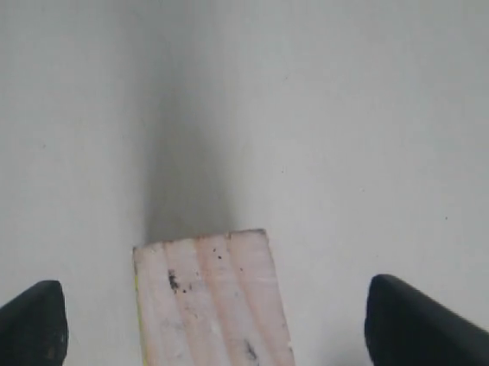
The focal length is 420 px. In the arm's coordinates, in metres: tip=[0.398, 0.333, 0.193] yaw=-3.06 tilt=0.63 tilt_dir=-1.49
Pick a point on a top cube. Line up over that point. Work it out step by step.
Top cube: at (213, 310)
Going straight down, the gripper lands at: (213, 310)
Offset right in the image ≈ 0.000 m
Offset up in the image ≈ 0.000 m
Image right, in the arm's axes = (cos(yaw), sin(yaw)) = (cos(-3.06), sin(-3.06)) = (-0.997, -0.082)
Image up, in the arm's axes = (-sin(yaw), cos(yaw)) = (0.082, -0.997)
Move = offset right × image right + offset up × image up = 0.000 × (-0.997, -0.082) + 0.000 × (0.082, -0.997) = (0.000, 0.000) m
Goal = tip + move = (0.398, 0.333) + (0.000, 0.000) = (0.398, 0.333) m
Distance to move = √(0.000² + 0.000²) = 0.000 m
Lined up already (within 0.02 m)? 0.000 < 0.02, so yes
